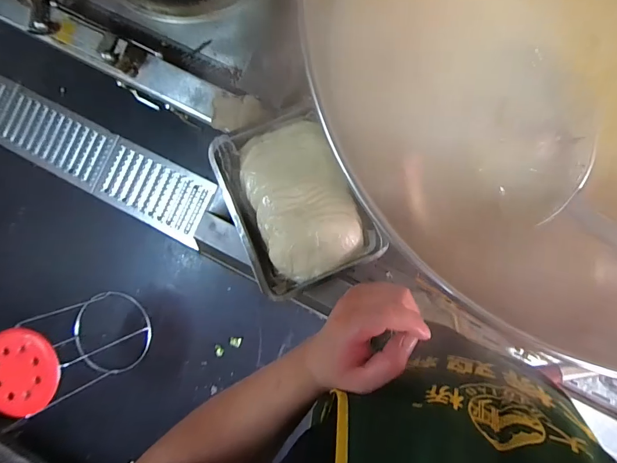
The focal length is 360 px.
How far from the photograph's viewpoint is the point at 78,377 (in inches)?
64.66

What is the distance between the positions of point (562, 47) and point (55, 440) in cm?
224.6

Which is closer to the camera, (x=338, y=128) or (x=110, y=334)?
(x=338, y=128)

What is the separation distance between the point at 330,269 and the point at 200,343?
3.843 feet

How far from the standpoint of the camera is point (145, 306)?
176.8 centimetres

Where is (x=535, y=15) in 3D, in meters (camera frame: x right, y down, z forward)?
(0.347, -0.329, 0.493)

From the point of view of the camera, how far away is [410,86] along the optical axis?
22.10 inches

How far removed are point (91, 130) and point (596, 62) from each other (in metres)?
1.972

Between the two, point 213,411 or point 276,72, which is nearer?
point 213,411

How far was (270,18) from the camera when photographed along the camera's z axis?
2.318 feet

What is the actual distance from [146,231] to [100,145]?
1.470 ft

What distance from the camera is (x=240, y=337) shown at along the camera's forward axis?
165.9 cm

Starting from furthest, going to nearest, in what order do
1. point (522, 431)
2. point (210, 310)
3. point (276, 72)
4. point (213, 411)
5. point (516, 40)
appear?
1. point (210, 310)
2. point (276, 72)
3. point (516, 40)
4. point (213, 411)
5. point (522, 431)

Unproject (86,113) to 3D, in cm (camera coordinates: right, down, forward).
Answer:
(-102.4, -56.5, 179.7)

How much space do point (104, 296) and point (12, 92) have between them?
1086mm

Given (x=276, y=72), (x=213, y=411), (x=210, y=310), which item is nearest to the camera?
(x=213, y=411)

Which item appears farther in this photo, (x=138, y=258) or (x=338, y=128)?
(x=138, y=258)

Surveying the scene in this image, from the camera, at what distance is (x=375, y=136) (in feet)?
1.926

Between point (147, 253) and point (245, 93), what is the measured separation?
129.4 cm

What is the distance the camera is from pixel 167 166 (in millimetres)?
1728

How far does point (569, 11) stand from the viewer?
1.600ft

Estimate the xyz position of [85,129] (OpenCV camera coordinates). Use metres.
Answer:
(-1.038, -0.491, 1.813)

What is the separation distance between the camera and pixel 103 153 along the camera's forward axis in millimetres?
1792
